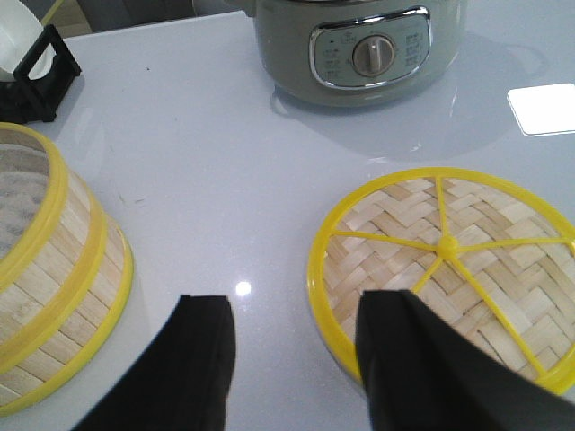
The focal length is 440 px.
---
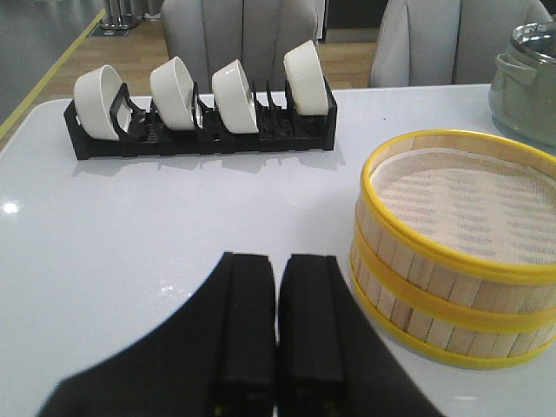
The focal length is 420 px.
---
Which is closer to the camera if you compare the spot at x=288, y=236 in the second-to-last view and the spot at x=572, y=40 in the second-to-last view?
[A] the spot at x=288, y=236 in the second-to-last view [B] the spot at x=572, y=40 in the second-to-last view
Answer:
[A]
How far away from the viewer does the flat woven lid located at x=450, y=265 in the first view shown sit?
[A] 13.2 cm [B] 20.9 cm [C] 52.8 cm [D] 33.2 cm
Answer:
[D]
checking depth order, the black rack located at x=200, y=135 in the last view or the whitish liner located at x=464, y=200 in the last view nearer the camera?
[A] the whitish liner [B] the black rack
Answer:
[A]
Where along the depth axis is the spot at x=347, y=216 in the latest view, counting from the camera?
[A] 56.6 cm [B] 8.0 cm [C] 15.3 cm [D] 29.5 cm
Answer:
[A]
